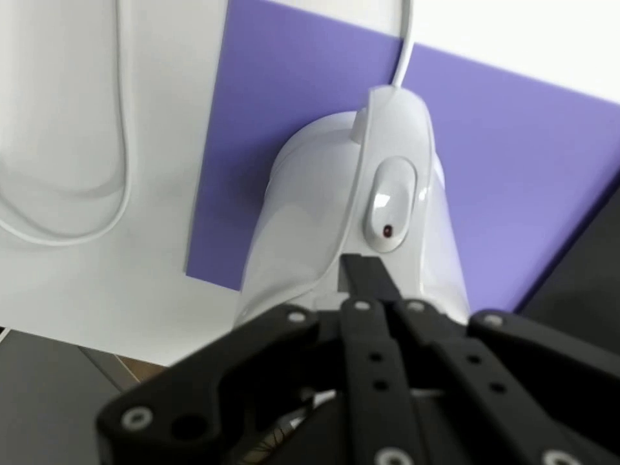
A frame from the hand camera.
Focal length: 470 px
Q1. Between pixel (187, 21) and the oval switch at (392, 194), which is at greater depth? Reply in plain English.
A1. Comparing how far pixel (187, 21) and the oval switch at (392, 194) are from the camera, the farther is pixel (187, 21).

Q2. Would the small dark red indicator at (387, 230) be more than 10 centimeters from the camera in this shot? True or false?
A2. True

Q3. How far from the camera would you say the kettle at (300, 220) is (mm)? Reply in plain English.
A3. In this image, the depth of the kettle at (300, 220) is roughly 249 millimeters.

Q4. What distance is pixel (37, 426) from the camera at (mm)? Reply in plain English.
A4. Pixel (37, 426) appears at a camera distance of 1304 millimeters.

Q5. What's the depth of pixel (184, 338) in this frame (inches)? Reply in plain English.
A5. From the viewpoint of this photo, pixel (184, 338) is 20.2 inches away.

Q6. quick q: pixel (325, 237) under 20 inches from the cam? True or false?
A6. True

